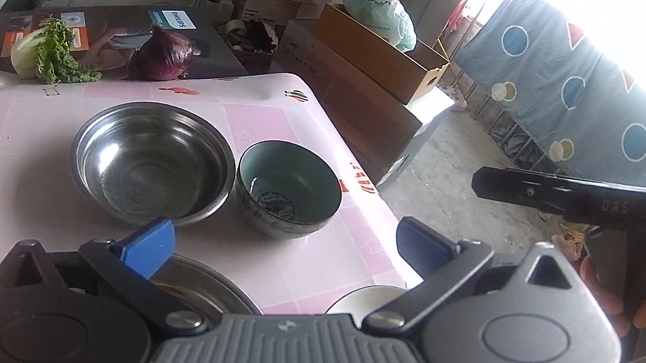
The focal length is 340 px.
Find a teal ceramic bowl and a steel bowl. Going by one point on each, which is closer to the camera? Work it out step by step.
Teal ceramic bowl: at (288, 190), depth ≈ 40.0 cm
Steel bowl: at (148, 161), depth ≈ 35.9 cm
Comparison: 35.9 < 40.0
Answer: steel bowl
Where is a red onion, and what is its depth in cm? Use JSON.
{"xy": [163, 58], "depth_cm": 52.5}
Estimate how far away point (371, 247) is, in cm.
39.3
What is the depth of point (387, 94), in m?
0.942
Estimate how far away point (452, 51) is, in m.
2.380
